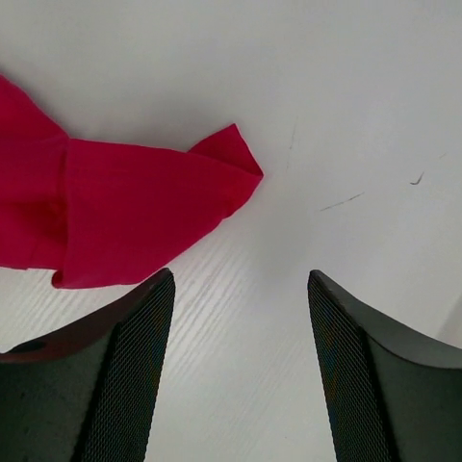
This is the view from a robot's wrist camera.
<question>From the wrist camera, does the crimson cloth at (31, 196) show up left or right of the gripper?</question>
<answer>left</answer>
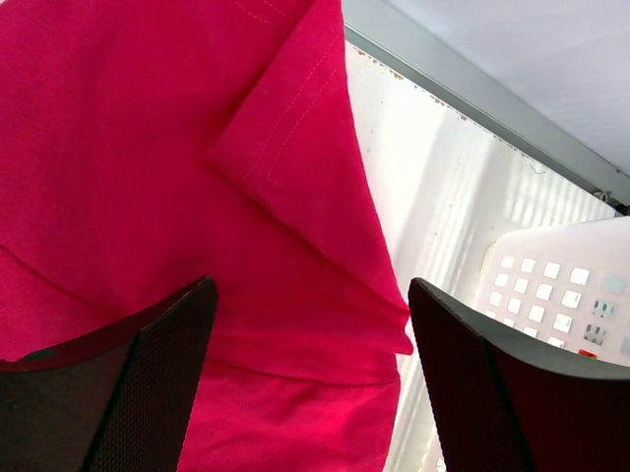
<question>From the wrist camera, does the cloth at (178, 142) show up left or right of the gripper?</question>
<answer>left</answer>
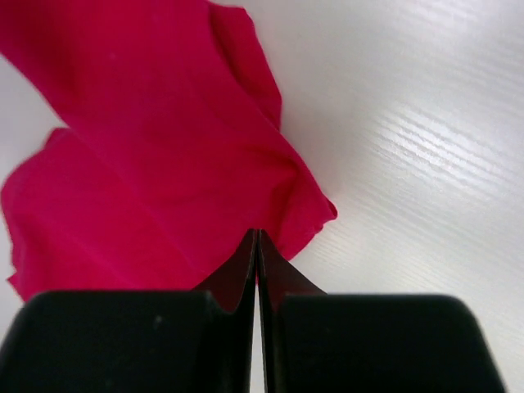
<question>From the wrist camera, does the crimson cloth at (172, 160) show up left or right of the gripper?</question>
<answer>left</answer>
